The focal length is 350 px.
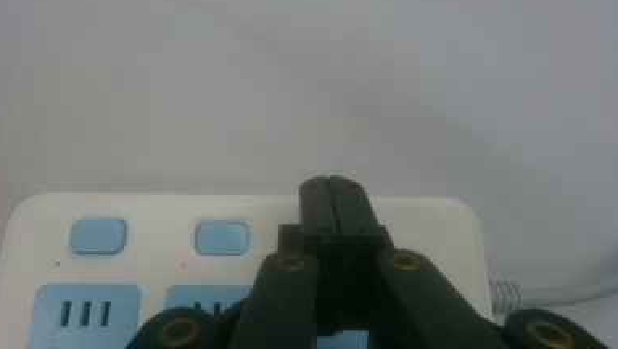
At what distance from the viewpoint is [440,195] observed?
0.163 meters

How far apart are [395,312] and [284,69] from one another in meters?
0.140

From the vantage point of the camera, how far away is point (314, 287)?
0.064 meters

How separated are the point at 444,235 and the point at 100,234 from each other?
0.394 feet

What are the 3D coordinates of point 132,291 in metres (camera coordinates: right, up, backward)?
(-0.058, -0.039, -0.112)

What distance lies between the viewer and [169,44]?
174mm

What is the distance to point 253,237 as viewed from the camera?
0.395 ft

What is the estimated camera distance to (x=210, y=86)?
0.169 metres

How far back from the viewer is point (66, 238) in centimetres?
11.6

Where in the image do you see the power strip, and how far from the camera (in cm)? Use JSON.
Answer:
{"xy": [238, 230], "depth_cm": 12.1}

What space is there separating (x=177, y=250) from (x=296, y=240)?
0.176 feet

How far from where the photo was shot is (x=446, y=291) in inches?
2.45

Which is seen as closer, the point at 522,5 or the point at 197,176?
the point at 197,176

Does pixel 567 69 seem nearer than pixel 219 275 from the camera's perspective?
No

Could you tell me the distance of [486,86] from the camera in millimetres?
182

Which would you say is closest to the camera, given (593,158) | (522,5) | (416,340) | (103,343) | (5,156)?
(416,340)

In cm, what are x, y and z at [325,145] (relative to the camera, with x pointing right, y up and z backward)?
(0.8, 1.4, -16.6)

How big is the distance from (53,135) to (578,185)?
24.7cm
